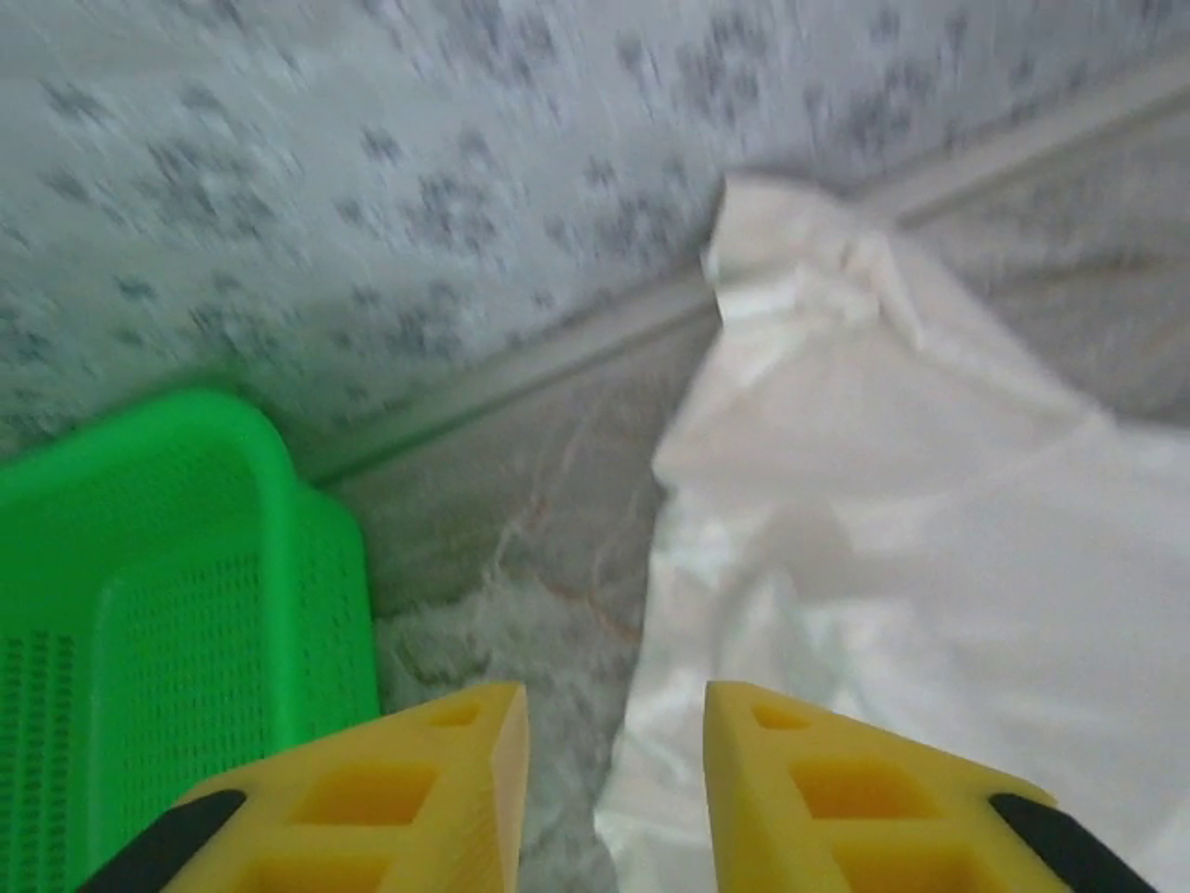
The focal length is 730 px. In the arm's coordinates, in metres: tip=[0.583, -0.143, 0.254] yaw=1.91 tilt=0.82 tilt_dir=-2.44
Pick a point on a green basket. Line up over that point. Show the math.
Green basket: pixel (170, 596)
Spot straight below the gripper: (812, 690)
Offset right in the image ~ -0.357 m
Offset up in the image ~ 0.047 m
Image right, in the arm's axes = (cos(yaw), sin(yaw)) = (cos(1.91), sin(1.91)) = (-0.333, 0.943)
Image up, in the arm's axes = (-sin(yaw), cos(yaw)) = (-0.943, -0.333)
Move = offset right * image right + offset up * image up = -0.357 * (-0.333, 0.943) + 0.047 * (-0.943, -0.333) = (0.075, -0.352) m
Goal = tip + move = (0.583, -0.143) + (0.075, -0.352) = (0.658, -0.495) m
Distance to move = sqrt(0.075**2 + (-0.352)**2) = 0.360 m
Lined up before the move (within 0.02 m)? 0.360 >= 0.02, so no
